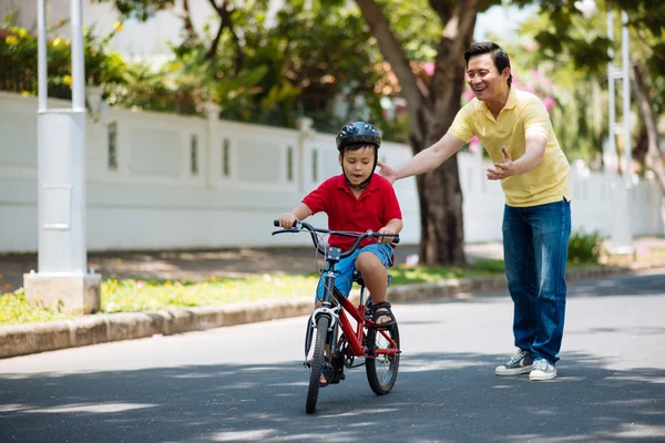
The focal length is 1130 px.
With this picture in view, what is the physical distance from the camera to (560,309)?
7.12m

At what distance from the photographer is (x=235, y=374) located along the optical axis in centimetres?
769

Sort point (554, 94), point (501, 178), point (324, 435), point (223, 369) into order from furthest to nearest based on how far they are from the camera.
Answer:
point (554, 94)
point (223, 369)
point (501, 178)
point (324, 435)

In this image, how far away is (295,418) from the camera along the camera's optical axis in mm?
5824

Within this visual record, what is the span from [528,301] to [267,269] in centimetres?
1004

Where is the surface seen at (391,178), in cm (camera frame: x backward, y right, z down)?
(-676, 36, -26)

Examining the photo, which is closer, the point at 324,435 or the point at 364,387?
the point at 324,435

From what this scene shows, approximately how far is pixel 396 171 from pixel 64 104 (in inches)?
439

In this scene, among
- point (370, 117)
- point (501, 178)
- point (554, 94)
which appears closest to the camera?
point (501, 178)

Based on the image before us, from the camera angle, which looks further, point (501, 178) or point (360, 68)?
point (360, 68)

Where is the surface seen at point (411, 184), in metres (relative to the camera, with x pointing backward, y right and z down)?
(-27.86, 1.96, -0.92)

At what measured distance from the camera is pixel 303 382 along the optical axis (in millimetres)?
7258

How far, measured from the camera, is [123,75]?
63.4 feet

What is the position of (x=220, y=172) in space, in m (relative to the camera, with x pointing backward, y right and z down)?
(-20.66, -2.06, -0.90)

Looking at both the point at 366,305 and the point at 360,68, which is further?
the point at 360,68

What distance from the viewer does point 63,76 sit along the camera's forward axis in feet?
57.1

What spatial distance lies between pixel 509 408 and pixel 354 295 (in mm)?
7575

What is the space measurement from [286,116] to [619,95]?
2190cm

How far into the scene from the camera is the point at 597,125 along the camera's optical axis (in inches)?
1623

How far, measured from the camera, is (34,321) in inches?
376

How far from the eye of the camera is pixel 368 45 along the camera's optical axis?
2708cm

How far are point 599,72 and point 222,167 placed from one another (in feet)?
23.8

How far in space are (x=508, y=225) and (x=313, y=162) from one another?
654 inches
